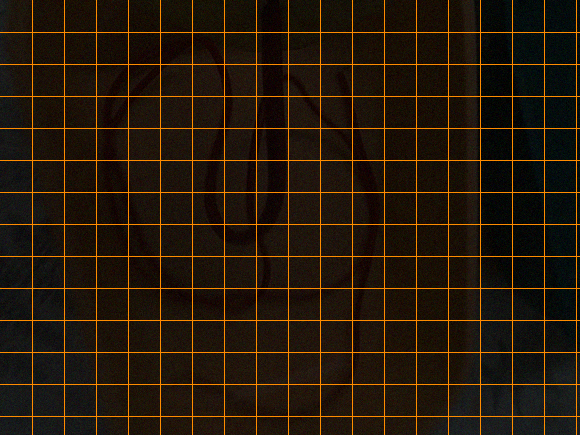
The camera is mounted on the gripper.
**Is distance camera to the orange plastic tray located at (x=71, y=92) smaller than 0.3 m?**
yes

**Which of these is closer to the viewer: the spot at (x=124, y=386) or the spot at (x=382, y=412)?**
spot at (x=124, y=386)

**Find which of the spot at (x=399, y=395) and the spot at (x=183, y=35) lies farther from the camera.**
spot at (x=399, y=395)

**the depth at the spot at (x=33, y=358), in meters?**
0.222

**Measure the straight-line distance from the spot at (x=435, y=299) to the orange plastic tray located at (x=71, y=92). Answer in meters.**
0.191

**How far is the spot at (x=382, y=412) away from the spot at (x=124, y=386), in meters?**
0.127

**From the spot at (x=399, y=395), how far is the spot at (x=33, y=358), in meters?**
0.183

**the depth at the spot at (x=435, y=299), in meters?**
0.230

